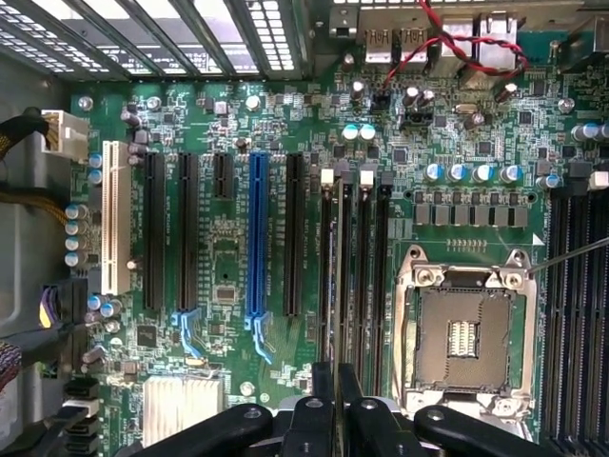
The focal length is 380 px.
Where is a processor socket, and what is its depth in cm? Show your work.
Pixel: (463, 327)
Endpoints: (393, 330), (535, 337)
Span in the image = sqrt((535 - 393)^2 + (337 - 330)^2) = 142 px
Actual span ≈ 7.8 cm
Distance from the camera = focal length * actual span / span in the image = 380 * 7.8 / 142 = 20.9 cm
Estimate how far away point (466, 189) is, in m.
0.206
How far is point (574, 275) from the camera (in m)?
0.198
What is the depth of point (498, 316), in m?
0.206
